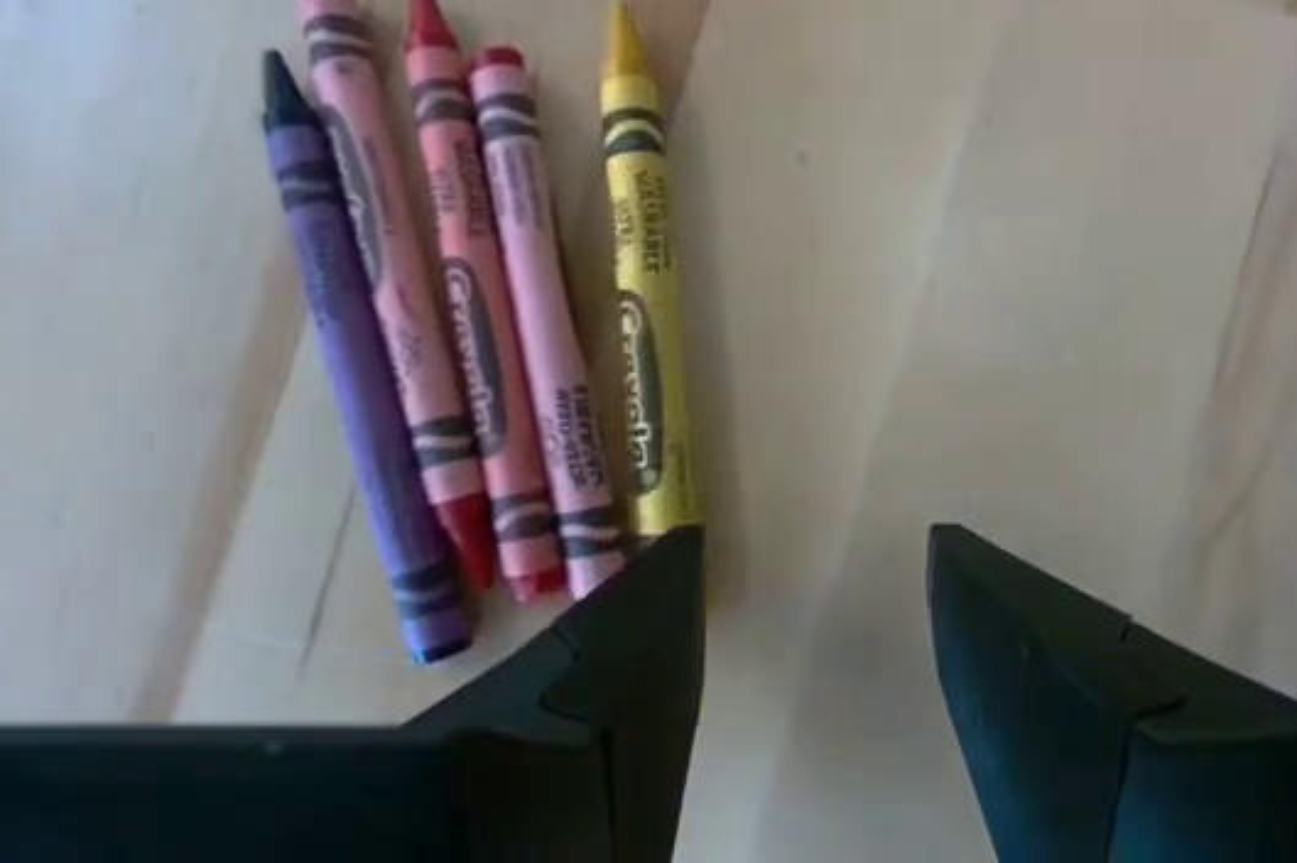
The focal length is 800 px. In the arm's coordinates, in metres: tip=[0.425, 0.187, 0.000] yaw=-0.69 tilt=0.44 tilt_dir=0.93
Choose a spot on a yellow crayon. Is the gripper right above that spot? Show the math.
Yellow crayon: pixel (660, 467)
Where the gripper would land: (821, 563)
Offset right in the image: about -0.022 m
Offset up in the image: about 0.014 m
Image right, in the arm's axes = (cos(yaw), sin(yaw)) = (cos(-0.69), sin(-0.69)) = (0.771, -0.637)
Image up, in the arm's axes = (-sin(yaw), cos(yaw)) = (0.637, 0.771)
Move = offset right * image right + offset up * image up = -0.022 * (0.771, -0.637) + 0.014 * (0.637, 0.771) = (-0.008, 0.025) m
Goal = tip + move = (0.425, 0.187) + (-0.008, 0.025) = (0.417, 0.212) m
Length of the move = sqrt((-0.008)^2 + 0.025^2) = 0.026 m
Lined up (within 0.02 m)? 0.026 >= 0.02, so no
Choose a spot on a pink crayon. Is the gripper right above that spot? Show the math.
Pink crayon: pixel (503, 91)
Where the gripper would land: (821, 563)
Offset right in the image: about -0.045 m
Offset up in the image: about 0.067 m
Image right, in the arm's axes = (cos(yaw), sin(yaw)) = (cos(-0.69), sin(-0.69)) = (0.771, -0.637)
Image up, in the arm's axes = (-sin(yaw), cos(yaw)) = (0.637, 0.771)
Move = offset right * image right + offset up * image up = -0.045 * (0.771, -0.637) + 0.067 * (0.637, 0.771) = (0.008, 0.080) m
Goal = tip + move = (0.425, 0.187) + (0.008, 0.080) = (0.433, 0.267) m
Length of the move = sqrt(0.008^2 + 0.080^2) = 0.080 m
Lined up (within 0.02 m)? 0.080 >= 0.02, so no
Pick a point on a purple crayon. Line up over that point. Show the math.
Purple crayon: pixel (410, 535)
Where the gripper would land: (821, 563)
Offset right in the image: about -0.056 m
Offset up in the image: about 0.004 m
Image right, in the arm's axes = (cos(yaw), sin(yaw)) = (cos(-0.69), sin(-0.69)) = (0.771, -0.637)
Image up, in the arm's axes = (-sin(yaw), cos(yaw)) = (0.637, 0.771)
Move = offset right * image right + offset up * image up = -0.056 * (0.771, -0.637) + 0.004 * (0.637, 0.771) = (-0.041, 0.039) m
Goal = tip + move = (0.425, 0.187) + (-0.041, 0.039) = (0.384, 0.226) m
Length of the move = sqrt((-0.041)^2 + 0.039^2) = 0.057 m
Lined up to begin with (within 0.02 m)? 0.057 >= 0.02, so no
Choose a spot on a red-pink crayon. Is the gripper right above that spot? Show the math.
Red-pink crayon: pixel (339, 38)
Where the gripper would land: (821, 563)
Offset right in the image: about -0.069 m
Offset up in the image: about 0.075 m
Image right, in the arm's axes = (cos(yaw), sin(yaw)) = (cos(-0.69), sin(-0.69)) = (0.771, -0.637)
Image up, in the arm's axes = (-sin(yaw), cos(yaw)) = (0.637, 0.771)
Move = offset right * image right + offset up * image up = -0.069 * (0.771, -0.637) + 0.075 * (0.637, 0.771) = (-0.005, 0.102) m
Goal = tip + move = (0.425, 0.187) + (-0.005, 0.102) = (0.420, 0.289) m
Length of the move = sqrt((-0.005)^2 + 0.102^2) = 0.102 m
Lined up (within 0.02 m)? 0.102 >= 0.02, so no
